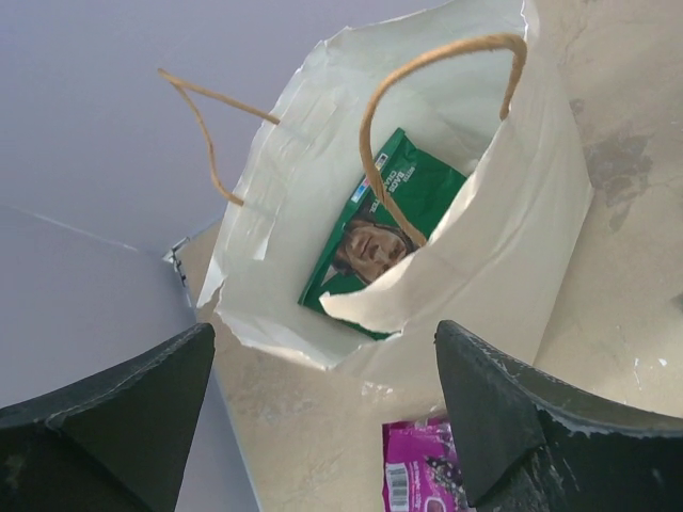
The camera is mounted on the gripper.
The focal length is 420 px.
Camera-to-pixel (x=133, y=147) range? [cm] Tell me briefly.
Roughly 52.3 cm.
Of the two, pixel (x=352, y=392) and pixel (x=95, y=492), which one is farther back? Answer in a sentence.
That's pixel (x=352, y=392).
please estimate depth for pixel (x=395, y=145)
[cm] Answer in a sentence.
It's about 39.5 cm away.
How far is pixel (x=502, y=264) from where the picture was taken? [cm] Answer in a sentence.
That's 26.1 cm.
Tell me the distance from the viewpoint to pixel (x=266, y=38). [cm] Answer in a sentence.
It's roughly 48.4 cm from the lens.
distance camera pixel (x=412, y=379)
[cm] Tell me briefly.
Roughly 28.2 cm from the viewpoint.
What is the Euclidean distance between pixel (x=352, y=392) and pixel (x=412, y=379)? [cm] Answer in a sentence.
It comes to 25.1 cm.
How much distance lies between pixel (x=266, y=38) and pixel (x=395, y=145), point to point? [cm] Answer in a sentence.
They're about 22.4 cm apart.
